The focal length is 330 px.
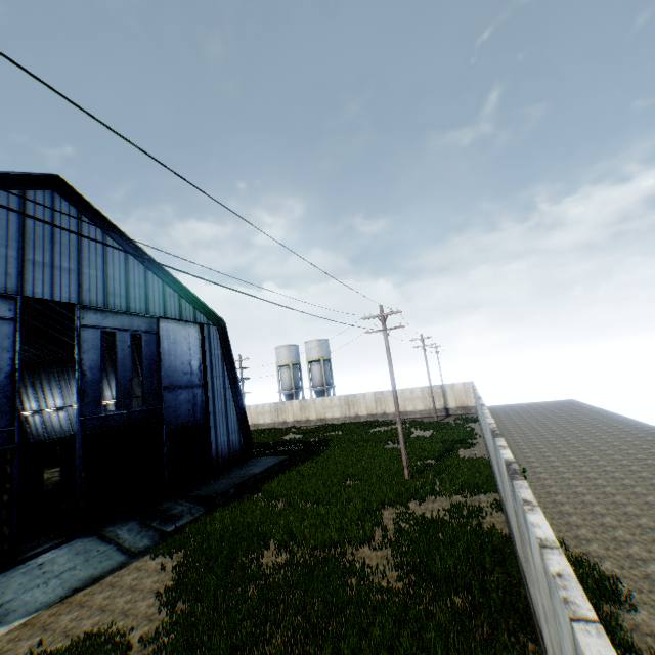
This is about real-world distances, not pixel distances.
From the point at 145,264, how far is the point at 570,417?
36.8 m

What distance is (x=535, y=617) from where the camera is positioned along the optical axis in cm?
661

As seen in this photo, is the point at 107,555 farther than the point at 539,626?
Yes

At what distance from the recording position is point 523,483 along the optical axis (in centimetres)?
585

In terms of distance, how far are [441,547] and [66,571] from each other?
44.3ft

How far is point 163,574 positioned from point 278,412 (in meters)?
36.3

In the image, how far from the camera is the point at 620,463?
16812 millimetres

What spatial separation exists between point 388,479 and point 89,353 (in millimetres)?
16591

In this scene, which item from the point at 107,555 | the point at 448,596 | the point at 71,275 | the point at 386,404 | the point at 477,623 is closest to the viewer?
the point at 477,623

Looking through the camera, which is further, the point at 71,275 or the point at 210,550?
the point at 71,275

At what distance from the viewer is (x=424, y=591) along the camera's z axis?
902 centimetres

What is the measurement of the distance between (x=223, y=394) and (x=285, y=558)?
1484cm

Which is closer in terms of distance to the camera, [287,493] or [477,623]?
[477,623]

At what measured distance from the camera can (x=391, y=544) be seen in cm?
1140

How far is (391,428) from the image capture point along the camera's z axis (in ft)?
114

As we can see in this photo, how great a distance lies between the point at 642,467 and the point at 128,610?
72.9ft

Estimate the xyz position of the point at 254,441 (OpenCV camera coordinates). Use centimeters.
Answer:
(-816, 1273, 3653)

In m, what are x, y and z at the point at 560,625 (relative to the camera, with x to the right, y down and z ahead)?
(2.42, 3.10, 3.41)

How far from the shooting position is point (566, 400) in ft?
130

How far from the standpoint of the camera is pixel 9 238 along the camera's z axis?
14164 millimetres

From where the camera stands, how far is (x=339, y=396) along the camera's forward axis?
44531 millimetres

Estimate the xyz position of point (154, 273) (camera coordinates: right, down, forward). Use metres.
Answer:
(-11.01, -3.41, 20.78)

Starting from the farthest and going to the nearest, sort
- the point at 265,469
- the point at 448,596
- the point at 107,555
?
1. the point at 265,469
2. the point at 107,555
3. the point at 448,596
